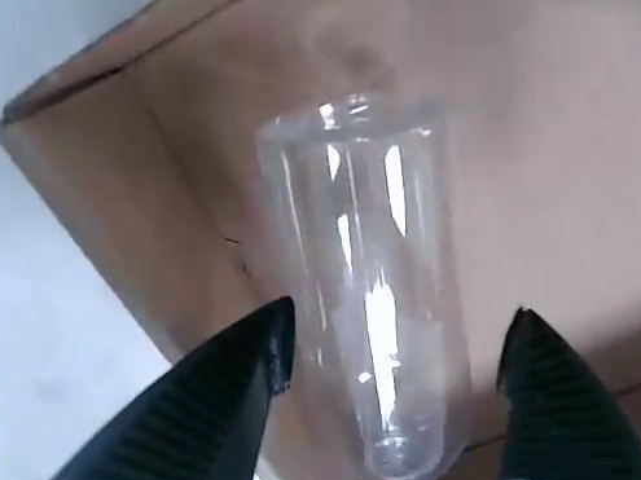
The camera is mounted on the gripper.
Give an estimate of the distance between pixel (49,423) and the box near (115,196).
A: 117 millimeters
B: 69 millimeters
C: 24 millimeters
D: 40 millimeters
A: 117 millimeters
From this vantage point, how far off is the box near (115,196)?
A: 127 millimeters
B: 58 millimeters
A: 127 millimeters
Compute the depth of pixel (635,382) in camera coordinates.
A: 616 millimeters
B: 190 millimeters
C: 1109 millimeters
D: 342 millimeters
B: 190 millimeters
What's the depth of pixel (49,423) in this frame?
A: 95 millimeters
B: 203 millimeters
B: 203 millimeters
